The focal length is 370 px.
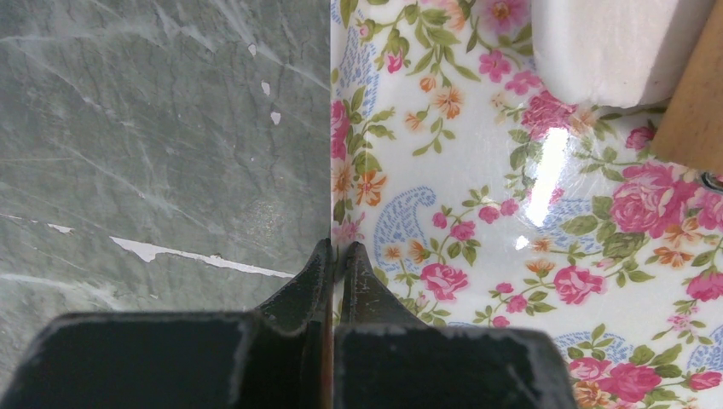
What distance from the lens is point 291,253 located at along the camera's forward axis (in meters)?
0.16

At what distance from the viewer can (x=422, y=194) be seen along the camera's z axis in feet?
0.46

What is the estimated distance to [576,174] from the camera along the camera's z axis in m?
0.13

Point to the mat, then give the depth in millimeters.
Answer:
(477, 221), 142 millimeters

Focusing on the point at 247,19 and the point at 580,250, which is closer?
the point at 247,19

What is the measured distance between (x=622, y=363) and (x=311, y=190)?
15.8 cm

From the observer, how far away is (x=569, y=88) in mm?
101

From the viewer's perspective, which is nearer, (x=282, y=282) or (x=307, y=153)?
(x=307, y=153)

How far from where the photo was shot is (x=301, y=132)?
0.14m

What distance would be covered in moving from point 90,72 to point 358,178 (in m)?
0.11

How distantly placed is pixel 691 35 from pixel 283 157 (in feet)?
0.43

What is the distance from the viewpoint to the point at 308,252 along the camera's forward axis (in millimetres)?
159

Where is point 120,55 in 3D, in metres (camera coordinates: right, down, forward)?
(-0.087, -0.055, 0.131)

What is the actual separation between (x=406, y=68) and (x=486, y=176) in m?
0.05

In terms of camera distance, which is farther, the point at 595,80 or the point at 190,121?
the point at 190,121

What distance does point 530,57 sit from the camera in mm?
117

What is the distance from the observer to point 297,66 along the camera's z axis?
0.418 feet

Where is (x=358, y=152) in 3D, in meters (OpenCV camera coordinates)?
(-0.001, -0.020, 0.134)
